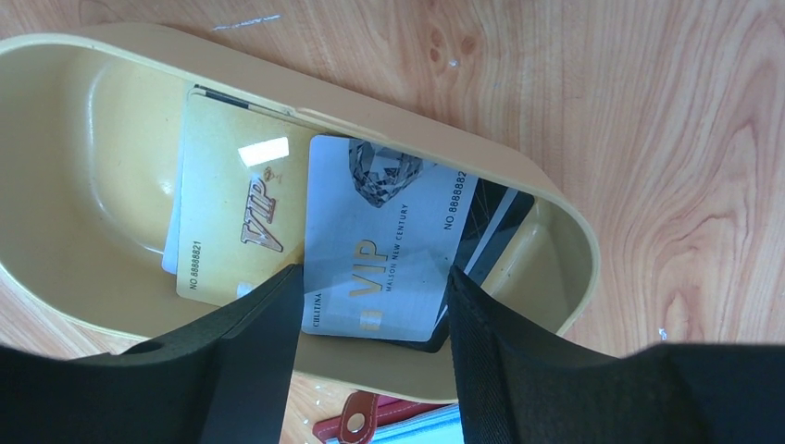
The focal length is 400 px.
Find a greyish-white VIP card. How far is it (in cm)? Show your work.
Position in the image: (388, 199)
Edges: (305, 233), (458, 245)
Apparent size = sqrt((458 - 305)^2 + (245 - 233)^2) = 153 px
Physical size: about 5.3 cm
Depth = focal length * physical size / apparent size = 400 * 5.3 / 153 = 13.9 cm
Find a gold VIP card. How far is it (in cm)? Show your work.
Position in the image: (243, 147)
Edges: (181, 193), (305, 208)
Apparent size = sqrt((305 - 181)^2 + (208 - 193)^2) = 125 px
Physical size: about 4.3 cm
Depth = focal length * physical size / apparent size = 400 * 4.3 / 125 = 13.8 cm
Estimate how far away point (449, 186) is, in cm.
12.7
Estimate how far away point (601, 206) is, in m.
0.164
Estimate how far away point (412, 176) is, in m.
0.125
